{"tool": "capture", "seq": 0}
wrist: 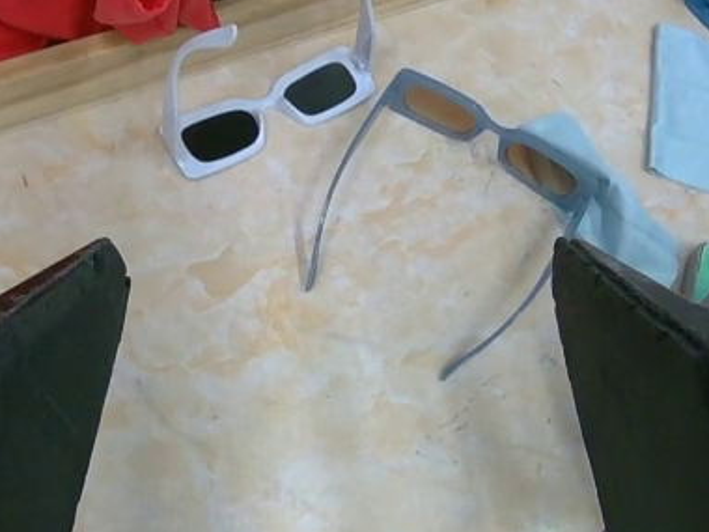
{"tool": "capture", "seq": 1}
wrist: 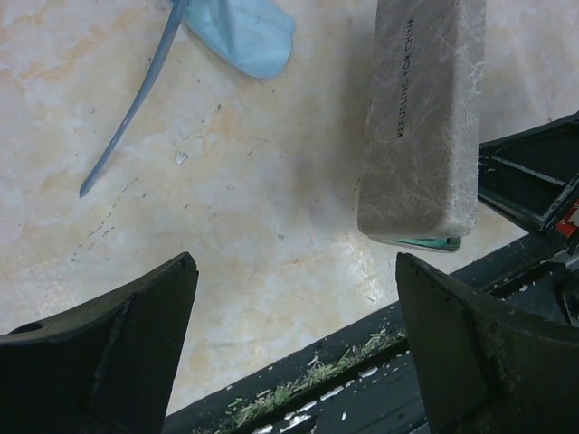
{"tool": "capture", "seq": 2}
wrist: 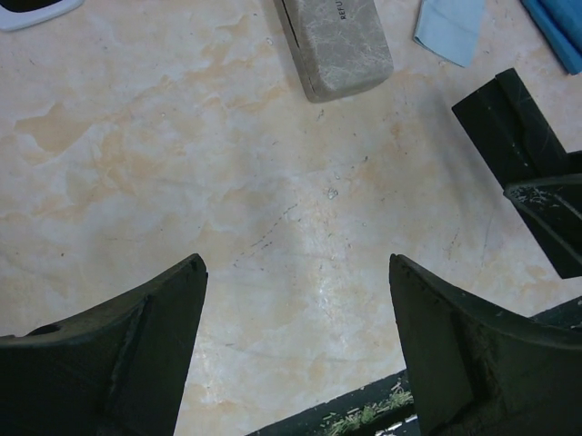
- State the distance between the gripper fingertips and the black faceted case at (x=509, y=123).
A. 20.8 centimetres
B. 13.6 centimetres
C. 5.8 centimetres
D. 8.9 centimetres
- A
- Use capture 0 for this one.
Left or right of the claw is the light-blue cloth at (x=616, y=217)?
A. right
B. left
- A
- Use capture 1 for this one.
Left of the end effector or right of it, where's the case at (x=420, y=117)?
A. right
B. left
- A
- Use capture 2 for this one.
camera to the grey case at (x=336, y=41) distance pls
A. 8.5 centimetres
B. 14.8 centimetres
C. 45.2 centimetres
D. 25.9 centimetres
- D
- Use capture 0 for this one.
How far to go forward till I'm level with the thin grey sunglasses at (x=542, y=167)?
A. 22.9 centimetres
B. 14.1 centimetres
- A
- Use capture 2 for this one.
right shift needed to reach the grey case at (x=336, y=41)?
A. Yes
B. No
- A
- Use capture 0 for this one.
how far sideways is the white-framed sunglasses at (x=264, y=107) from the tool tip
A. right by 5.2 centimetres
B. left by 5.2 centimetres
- B
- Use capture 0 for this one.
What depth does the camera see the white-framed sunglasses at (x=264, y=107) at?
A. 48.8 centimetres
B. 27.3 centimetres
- A
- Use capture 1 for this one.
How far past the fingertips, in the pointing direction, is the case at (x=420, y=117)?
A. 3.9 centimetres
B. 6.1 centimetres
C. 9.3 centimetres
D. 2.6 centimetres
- B
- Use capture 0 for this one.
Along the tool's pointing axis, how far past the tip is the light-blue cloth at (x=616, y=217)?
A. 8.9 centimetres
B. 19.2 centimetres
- B
